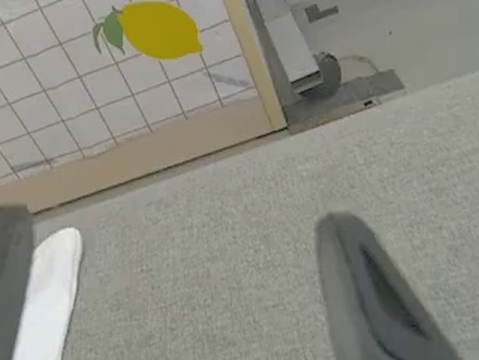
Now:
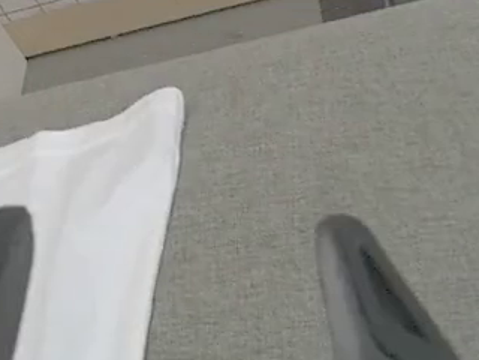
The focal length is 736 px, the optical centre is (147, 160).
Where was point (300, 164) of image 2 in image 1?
[171, 277]
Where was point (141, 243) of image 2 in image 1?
[43, 357]
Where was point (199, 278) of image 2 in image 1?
out of view
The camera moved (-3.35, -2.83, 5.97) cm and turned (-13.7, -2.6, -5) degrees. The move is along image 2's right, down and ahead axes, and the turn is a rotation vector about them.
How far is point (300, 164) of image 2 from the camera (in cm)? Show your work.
In image 1: (171, 277)
Lens distortion: small
Without the rotation = (171, 277) rotated by (13.7, 2.6, 5) degrees = (202, 103)
Disparity in x = 202 − 300 = -98 px
Pixels from centre = 202 − 147 = 55 px
Depth = (focal length × move right − pixels from centre × move ahead) ÷ disparity = (736 × (-3.35) − 55 × 5.97) ÷ (-98) = (-2465.6 − 328.35) ÷ (-98) = -2793.95 ÷ (-98) = 28.5 cm
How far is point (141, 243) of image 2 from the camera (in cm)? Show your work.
In image 1: (43, 357)
Lens distortion: small
Without the rotation = (43, 357) rotated by (13.7, 2.6, 5) degrees = (71, 168)
Disparity in y = 168 − 243 = -75 px
Pixels from centre = 168 − 160 = 8 px
Depth = (focal length × move down − pixels from centre × move ahead) ÷ disparity = (736 × (-2.83) − 8 × 5.97) ÷ (-75) = (-2082.88 − 47.76) ÷ (-75) = -2130.64 ÷ (-75) = 28.4 cm
